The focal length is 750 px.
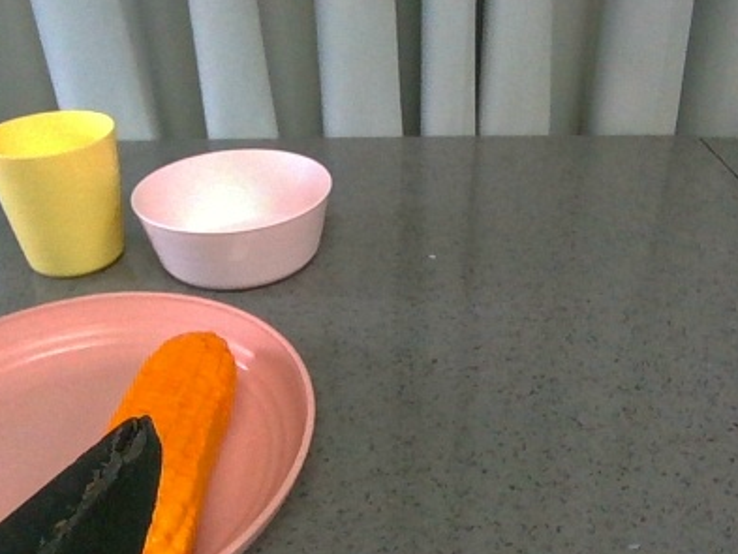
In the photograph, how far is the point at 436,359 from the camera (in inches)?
14.92

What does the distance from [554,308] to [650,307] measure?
54 millimetres

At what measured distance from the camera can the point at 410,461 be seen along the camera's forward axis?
0.32 m

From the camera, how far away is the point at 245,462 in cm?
30.9

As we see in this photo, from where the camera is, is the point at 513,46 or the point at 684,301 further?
the point at 513,46

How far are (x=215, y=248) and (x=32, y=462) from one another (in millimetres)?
144

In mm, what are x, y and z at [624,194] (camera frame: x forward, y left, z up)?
(548, -189, 61)

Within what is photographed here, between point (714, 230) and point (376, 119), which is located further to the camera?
point (376, 119)

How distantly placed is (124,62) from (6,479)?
415mm

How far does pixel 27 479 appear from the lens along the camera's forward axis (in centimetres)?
30.8

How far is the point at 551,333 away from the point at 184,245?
204 millimetres

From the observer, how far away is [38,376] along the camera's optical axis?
36.3cm

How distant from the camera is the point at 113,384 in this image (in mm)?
357

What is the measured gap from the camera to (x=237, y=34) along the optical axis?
60.5 centimetres

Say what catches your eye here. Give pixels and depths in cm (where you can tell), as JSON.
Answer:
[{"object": "corn", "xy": [173, 436]}, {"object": "cup", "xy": [53, 190], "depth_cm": 41.6}]

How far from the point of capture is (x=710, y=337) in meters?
0.39

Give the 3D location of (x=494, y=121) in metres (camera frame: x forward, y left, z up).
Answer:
(0.645, -0.109, 0.135)

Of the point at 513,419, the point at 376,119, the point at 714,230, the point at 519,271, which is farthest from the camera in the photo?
the point at 376,119
